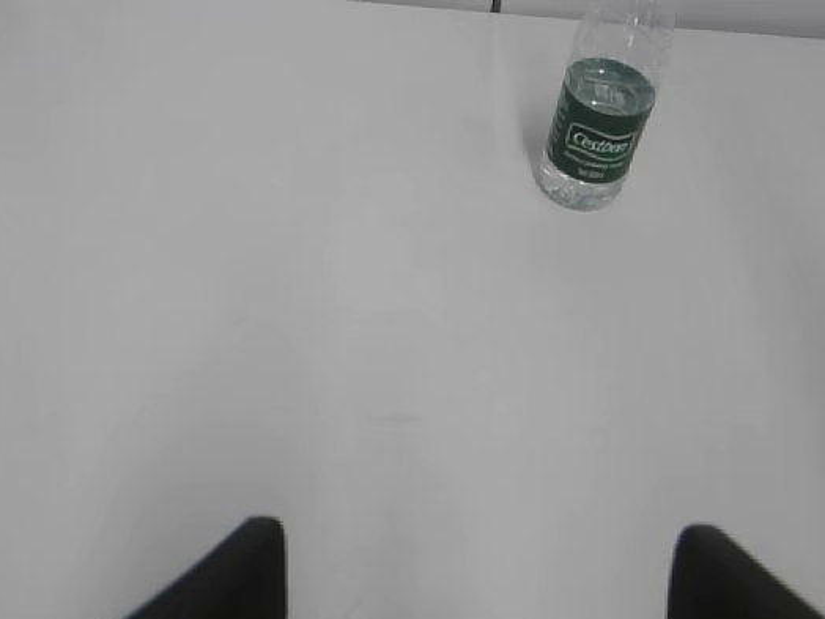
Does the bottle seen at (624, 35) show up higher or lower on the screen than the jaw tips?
higher
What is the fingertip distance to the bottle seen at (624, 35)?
39.5 cm
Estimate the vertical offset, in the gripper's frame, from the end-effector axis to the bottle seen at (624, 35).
up by 8.2 cm
